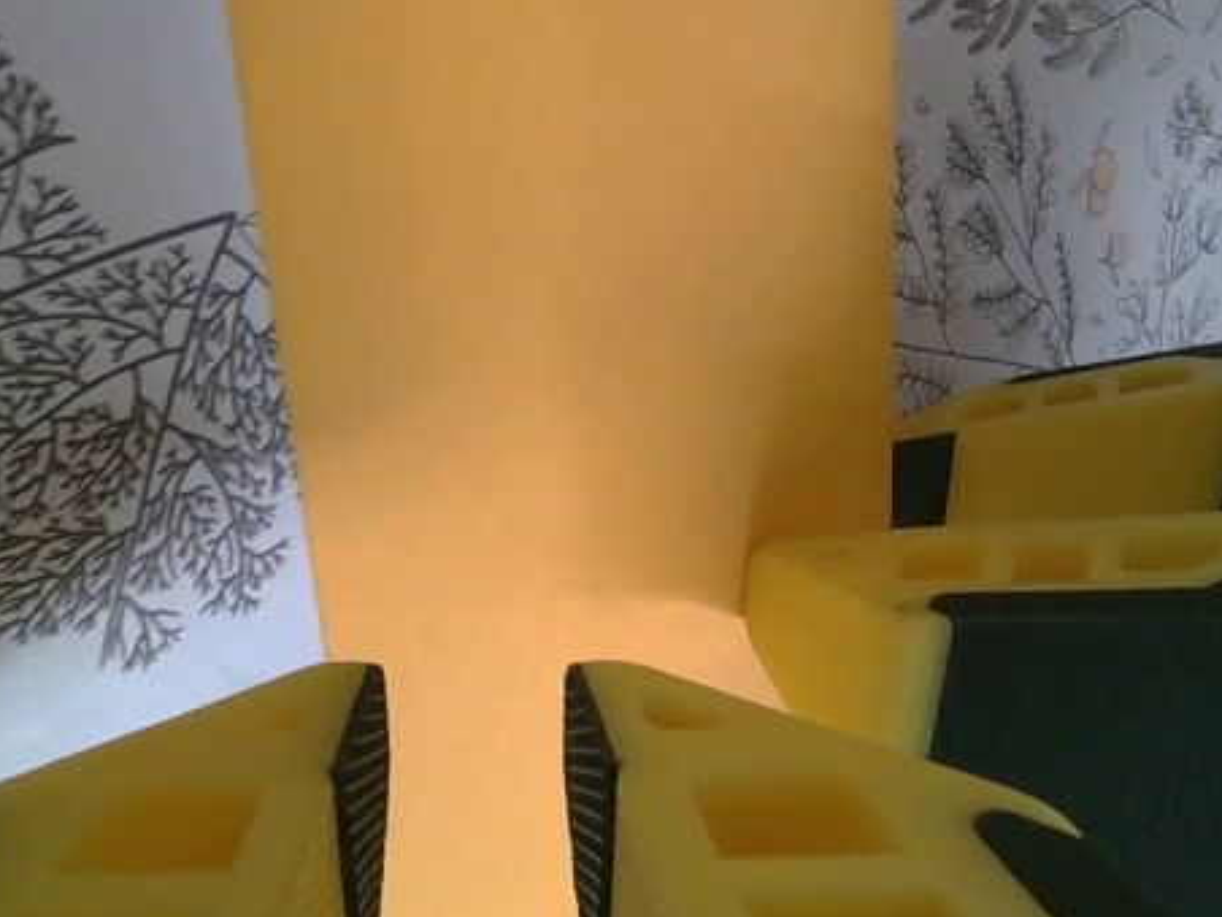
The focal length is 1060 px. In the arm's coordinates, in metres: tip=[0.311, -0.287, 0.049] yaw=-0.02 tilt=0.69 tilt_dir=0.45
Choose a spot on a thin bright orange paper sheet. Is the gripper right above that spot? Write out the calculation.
Thin bright orange paper sheet: pixel (571, 87)
Spot straight below the gripper: (302, 587)
Offset right in the picture ≈ 0.036 m
Offset up in the picture ≈ 0.056 m
Picture right, in the arm's axes = (cos(yaw), sin(yaw)) = (cos(-0.02), sin(-0.02)) = (1.000, -0.020)
Picture up, in the arm's axes = (-sin(yaw), cos(yaw)) = (0.020, 1.000)
Move = offset right × picture right + offset up × picture up = 0.036 × (1.000, -0.020) + 0.056 × (0.020, 1.000) = (0.037, 0.055) m
Target = tip + move = (0.311, -0.287) + (0.037, 0.055) = (0.348, -0.232) m
Length of the move = √(0.037² + 0.055²) = 0.066 m
Lined up (within 0.02 m)? 0.066 ≥ 0.02, so no
